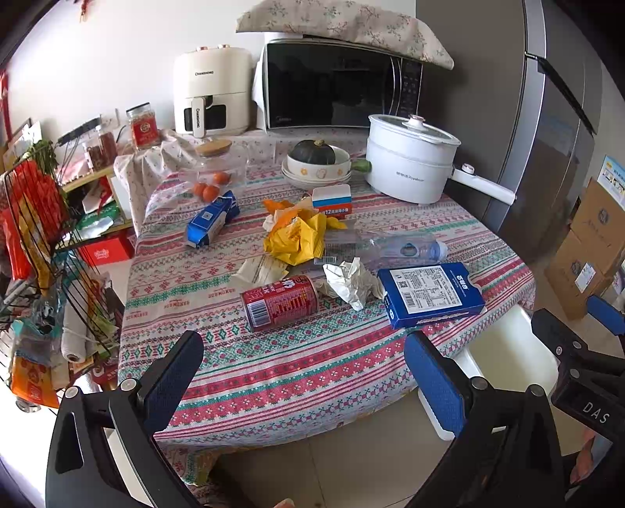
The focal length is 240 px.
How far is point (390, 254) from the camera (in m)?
0.363
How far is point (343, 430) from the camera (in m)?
0.429
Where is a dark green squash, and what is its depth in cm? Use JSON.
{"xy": [309, 150], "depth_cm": 47.7}
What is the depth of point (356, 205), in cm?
50.1
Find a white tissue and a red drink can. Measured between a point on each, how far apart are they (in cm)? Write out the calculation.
White tissue: at (350, 281), depth ≈ 27.5 cm
Red drink can: at (291, 299), depth ≈ 26.7 cm
Offset across the image ≈ 7.0 cm
Depth offset = 27.5 - 26.7 = 0.8 cm
Distance = sqrt(offset across the image^2 + depth offset^2) = sqrt(7.0^2 + 0.8^2) = 7.0 cm
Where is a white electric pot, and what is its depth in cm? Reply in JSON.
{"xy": [411, 156], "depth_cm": 43.2}
